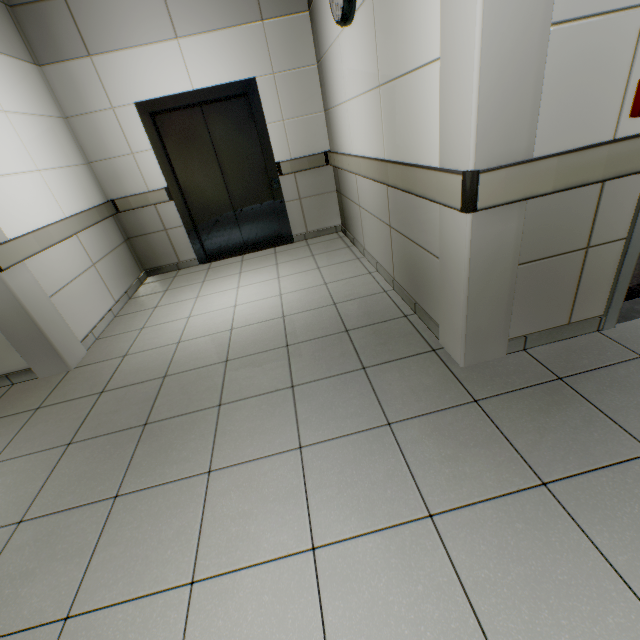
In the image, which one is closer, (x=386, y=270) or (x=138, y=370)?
(x=138, y=370)

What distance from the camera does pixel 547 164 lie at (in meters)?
1.45

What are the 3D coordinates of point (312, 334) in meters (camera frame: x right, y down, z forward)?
(-0.06, 0.12, 2.67)

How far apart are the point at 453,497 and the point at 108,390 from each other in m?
2.54

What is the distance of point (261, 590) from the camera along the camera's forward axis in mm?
1218

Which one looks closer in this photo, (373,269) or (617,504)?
(617,504)

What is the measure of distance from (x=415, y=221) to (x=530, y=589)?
1963 mm

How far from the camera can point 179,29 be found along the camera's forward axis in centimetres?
364

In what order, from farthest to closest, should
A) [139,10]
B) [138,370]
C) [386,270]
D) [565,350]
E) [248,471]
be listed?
1. [139,10]
2. [386,270]
3. [138,370]
4. [565,350]
5. [248,471]

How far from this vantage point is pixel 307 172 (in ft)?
15.0

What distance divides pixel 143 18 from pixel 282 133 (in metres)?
1.84

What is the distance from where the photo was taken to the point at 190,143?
4.27m

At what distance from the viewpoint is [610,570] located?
1080 mm

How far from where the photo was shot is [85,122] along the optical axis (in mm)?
3906

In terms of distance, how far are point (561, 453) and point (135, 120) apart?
17.2ft

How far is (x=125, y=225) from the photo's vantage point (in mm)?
4523

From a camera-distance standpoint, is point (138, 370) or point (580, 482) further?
point (138, 370)

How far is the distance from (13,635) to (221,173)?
15.2 feet

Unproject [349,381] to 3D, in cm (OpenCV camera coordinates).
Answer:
(19, 40, 211)

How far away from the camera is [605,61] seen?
1.34 meters

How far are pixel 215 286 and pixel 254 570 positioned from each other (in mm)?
3281

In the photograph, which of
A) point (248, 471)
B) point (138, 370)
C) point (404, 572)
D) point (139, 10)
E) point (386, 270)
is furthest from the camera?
point (139, 10)

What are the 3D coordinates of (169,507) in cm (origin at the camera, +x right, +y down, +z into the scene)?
(-74, 93, 158)
